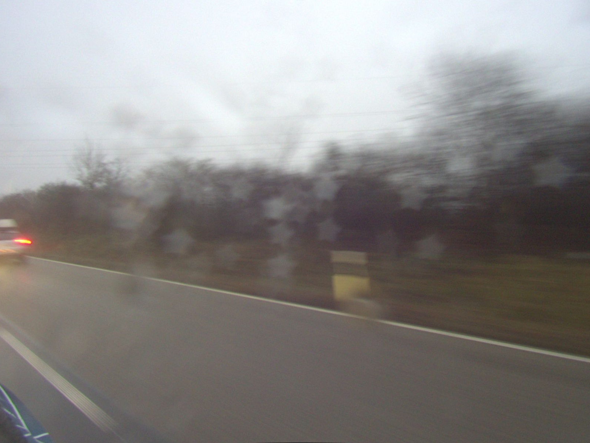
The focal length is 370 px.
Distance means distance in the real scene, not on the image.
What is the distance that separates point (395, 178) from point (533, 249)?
4.37 metres

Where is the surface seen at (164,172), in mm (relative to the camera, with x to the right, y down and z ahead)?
(-6785, -2468, 19324)

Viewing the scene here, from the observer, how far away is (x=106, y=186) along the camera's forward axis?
2962cm

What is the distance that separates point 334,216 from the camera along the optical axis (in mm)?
12371

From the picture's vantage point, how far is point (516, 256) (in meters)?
8.02

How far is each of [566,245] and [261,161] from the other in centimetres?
1093

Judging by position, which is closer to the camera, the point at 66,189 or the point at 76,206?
the point at 76,206

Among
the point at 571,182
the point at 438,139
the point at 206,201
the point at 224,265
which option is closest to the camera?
the point at 571,182

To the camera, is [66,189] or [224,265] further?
[66,189]

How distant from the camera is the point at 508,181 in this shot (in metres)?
8.85

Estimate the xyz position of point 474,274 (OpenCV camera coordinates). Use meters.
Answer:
(3.92, 1.13, 7.98)

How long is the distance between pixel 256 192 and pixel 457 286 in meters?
9.12

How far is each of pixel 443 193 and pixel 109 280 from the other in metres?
9.81

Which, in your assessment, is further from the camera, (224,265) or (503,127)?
(224,265)

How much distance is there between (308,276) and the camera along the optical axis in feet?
34.3

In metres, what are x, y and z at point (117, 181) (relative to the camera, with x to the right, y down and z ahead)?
(-14.55, -3.23, 30.45)

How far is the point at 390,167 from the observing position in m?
12.0

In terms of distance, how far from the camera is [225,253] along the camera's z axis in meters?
14.3

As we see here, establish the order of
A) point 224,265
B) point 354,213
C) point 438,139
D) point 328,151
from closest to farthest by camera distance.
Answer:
point 438,139 < point 354,213 < point 328,151 < point 224,265

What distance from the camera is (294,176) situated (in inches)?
564

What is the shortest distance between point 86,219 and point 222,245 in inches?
726

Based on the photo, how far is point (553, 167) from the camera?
326 inches

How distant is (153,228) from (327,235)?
1270cm
